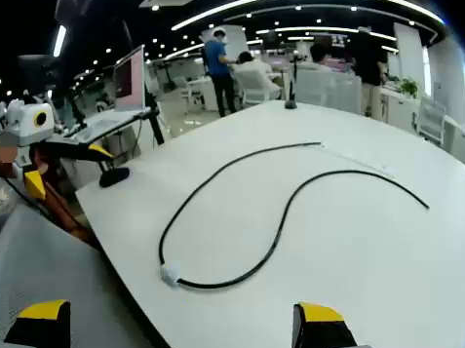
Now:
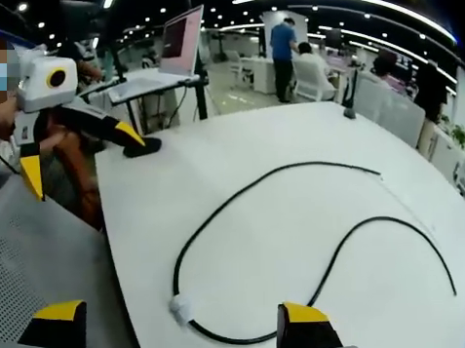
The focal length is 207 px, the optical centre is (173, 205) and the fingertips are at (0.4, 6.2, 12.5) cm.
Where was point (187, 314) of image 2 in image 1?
[175, 275]
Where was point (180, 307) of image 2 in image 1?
[169, 271]
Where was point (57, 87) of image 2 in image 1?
[41, 125]
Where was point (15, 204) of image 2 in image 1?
[24, 224]
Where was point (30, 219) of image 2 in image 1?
[38, 236]
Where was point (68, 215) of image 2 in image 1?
[66, 234]
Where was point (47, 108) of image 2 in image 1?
[35, 143]
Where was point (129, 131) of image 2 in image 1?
[100, 150]
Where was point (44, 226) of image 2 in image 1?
[49, 241]
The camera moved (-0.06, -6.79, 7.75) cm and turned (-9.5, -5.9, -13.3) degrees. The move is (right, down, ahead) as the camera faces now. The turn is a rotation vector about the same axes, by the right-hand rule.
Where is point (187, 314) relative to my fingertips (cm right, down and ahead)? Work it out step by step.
Match in image 1: (175, 275)
Lens distortion: too large to triangulate
Depth by eye: about 20.7 cm
Right of the camera: about 1.5 cm
Down from the camera: about 12.1 cm
From the fingertips = (right, down, depth) - fingertips = (1.5, 12.1, 20.7) - (0.4, 6.2, 12.5) = (1.1, 5.9, 8.2) cm
Between the fingers? no
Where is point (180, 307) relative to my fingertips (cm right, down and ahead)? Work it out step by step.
Match in image 1: (169, 271)
Lens distortion: too large to triangulate
Depth by eye: about 21.0 cm
Right of the camera: about 0.8 cm
Down from the camera: about 11.3 cm
From the fingertips = (right, down, depth) - fingertips = (0.8, 11.3, 21.0) - (0.4, 6.2, 12.5) = (0.4, 5.1, 8.5) cm
Between the fingers? no
